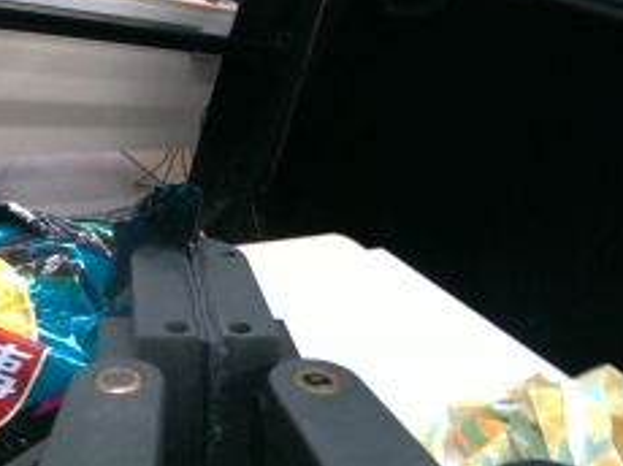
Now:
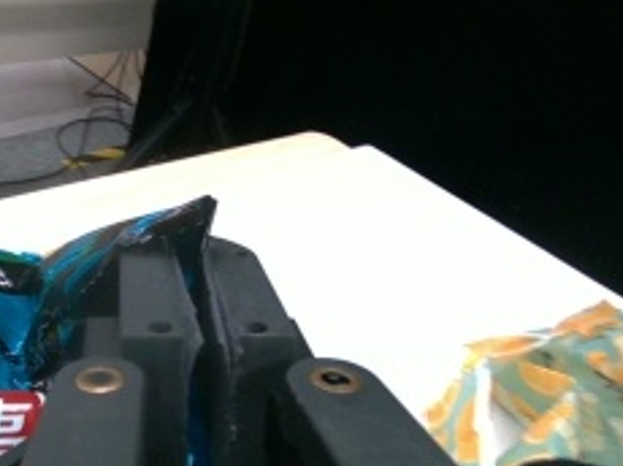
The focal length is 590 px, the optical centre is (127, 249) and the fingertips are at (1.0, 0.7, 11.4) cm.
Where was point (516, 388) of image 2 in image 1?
[467, 430]
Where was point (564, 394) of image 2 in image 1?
[500, 433]
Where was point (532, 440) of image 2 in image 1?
[471, 462]
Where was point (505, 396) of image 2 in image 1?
[461, 438]
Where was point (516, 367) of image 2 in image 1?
[474, 419]
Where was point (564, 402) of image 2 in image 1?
[498, 438]
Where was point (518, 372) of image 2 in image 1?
[475, 423]
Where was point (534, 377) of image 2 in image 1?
[485, 426]
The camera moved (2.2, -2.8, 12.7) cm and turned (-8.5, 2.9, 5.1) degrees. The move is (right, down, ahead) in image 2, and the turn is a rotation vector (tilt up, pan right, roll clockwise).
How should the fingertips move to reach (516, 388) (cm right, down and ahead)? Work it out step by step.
Match in image 1: (467, 430)
Lens distortion: small
Without the rotation = (467, 430) rotated by (8.5, -2.9, -5.1) degrees = (429, 307)
Shift in x = 429 - 516 = -87 px
Pixels from centre = 429 - 127 = 302 px
Depth = (focal length × move right - pixels from centre × move ahead) / shift = (590 × 2.2 - 302 × 12.7) / (-87) = (1298 - 3835.4) / (-87) = -2537.4 / (-87) = 29.2 cm
Right of the camera ≈ 19.4 cm
Down from the camera ≈ 7.0 cm
Offset = (right, down, depth) - fingertips = (19.4, 7.0, 29.2) - (1.0, 0.7, 11.4) = (18.4, 6.3, 17.8) cm
Between the fingers? no
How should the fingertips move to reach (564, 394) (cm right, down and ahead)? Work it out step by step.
Match in image 1: (500, 433)
Lens distortion: small
Without the rotation = (500, 433) rotated by (8.5, -2.9, -5.1) degrees = (459, 307)
Shift in x = 459 - 564 = -105 px
Pixels from centre = 459 - 127 = 332 px
Depth = (focal length × move right - pixels from centre × move ahead) / shift = (590 × 2.2 - 332 × 12.7) / (-105) = (1298 - 4216.4) / (-105) = -2918.4 / (-105) = 27.8 cm
Right of the camera ≈ 20.8 cm
Down from the camera ≈ 6.9 cm
Offset = (right, down, depth) - fingertips = (20.8, 6.9, 27.8) - (1.0, 0.7, 11.4) = (19.8, 6.2, 16.4) cm
Between the fingers? no
